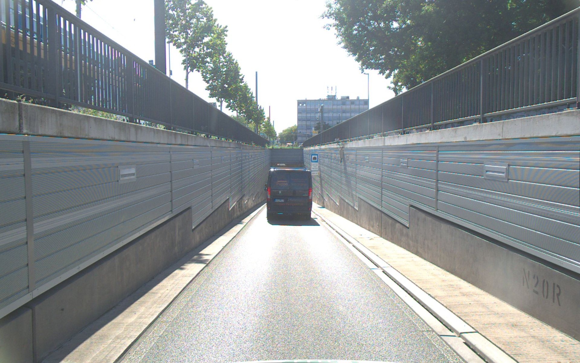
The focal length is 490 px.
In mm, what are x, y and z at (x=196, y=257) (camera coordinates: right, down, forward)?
(-1982, 1519, 9822)

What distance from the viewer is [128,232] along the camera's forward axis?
6.31 metres

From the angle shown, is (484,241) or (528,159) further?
(484,241)

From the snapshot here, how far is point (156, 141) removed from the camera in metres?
7.92

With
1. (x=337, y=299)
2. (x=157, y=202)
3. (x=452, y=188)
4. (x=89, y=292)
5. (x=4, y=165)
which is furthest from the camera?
(x=452, y=188)

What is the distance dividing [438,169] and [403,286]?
2487 millimetres

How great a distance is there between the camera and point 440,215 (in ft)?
29.1

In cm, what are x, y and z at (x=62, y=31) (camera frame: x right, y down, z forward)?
(-235, -142, 493)

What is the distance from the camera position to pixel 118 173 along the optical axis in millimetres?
5929

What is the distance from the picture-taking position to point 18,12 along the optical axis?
4.11m

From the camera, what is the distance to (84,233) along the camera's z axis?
483 cm

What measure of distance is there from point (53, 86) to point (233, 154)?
1496cm

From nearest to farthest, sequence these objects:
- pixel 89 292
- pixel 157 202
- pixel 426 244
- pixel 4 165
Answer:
pixel 4 165 < pixel 89 292 < pixel 157 202 < pixel 426 244

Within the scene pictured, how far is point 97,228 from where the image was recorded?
523cm

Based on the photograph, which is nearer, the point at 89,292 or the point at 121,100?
the point at 89,292

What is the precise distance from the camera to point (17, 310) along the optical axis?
3.61 m

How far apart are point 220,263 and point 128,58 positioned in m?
4.08

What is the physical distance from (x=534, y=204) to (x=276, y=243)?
813 cm

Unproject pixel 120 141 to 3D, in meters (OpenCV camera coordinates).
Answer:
(-2.21, -0.45, 6.19)

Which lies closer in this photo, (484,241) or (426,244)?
(484,241)

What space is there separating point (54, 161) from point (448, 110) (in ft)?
23.0

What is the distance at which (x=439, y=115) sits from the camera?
9.63 metres

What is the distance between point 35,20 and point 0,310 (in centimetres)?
248
